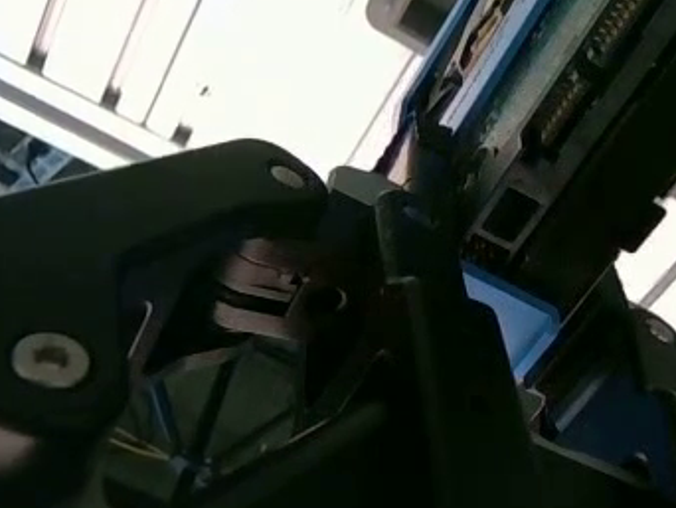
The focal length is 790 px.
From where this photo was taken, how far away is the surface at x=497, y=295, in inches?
5.0 in.
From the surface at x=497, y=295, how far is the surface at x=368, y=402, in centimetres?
4.4 cm.
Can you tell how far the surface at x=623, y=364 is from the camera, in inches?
4.6 in.
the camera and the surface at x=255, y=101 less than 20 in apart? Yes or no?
Yes.
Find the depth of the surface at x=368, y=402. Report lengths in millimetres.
91 mm.
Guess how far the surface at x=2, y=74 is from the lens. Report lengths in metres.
0.427 m.
